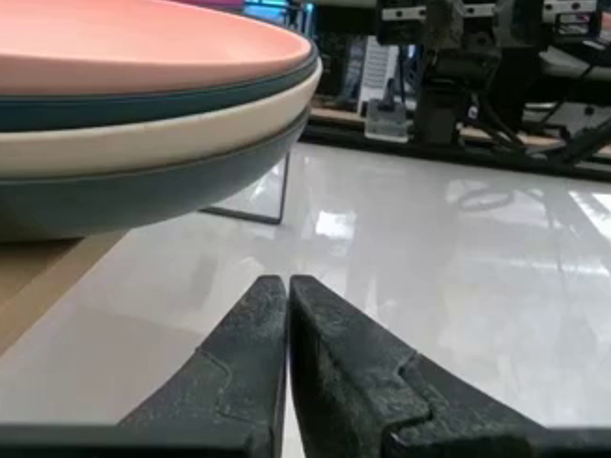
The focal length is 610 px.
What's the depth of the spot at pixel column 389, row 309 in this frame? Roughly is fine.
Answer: 434mm
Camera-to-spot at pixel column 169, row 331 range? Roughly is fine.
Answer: 378mm
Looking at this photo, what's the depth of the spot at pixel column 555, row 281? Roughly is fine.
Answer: 502mm
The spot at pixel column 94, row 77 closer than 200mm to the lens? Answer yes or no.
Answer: Yes
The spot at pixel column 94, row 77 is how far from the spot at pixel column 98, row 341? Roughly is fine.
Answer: 274mm
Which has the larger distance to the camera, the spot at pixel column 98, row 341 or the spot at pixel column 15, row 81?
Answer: The spot at pixel column 98, row 341
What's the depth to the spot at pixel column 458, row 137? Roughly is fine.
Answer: 751mm
